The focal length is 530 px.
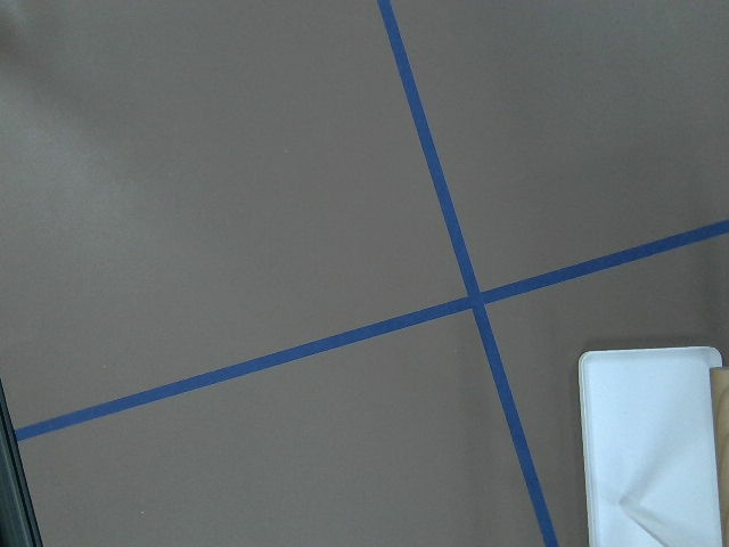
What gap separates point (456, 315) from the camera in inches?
16.72

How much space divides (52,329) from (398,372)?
0.291 metres

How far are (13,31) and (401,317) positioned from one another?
0.424 metres

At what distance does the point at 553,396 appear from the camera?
1.365ft

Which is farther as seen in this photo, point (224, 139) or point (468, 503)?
point (224, 139)

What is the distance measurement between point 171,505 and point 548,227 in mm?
378

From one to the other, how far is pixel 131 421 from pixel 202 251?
15.1 centimetres

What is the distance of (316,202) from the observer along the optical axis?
0.438m

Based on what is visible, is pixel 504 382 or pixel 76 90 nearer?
pixel 504 382

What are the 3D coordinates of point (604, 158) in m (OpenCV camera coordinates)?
(0.192, -0.094, 0.425)

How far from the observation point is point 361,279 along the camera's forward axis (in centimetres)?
43.1

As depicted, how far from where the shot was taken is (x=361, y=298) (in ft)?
1.412

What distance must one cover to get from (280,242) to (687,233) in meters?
0.325

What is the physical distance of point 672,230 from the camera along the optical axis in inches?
16.47

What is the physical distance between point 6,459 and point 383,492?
0.311 m

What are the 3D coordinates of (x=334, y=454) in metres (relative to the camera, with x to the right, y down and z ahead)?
(-0.025, 0.142, 0.424)

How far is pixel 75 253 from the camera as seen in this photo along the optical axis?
44.8 cm

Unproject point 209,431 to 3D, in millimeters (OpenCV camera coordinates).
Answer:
(-127, 126, 431)

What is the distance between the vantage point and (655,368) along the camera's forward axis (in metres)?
0.409

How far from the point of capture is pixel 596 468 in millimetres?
408

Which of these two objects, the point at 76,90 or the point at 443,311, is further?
the point at 76,90
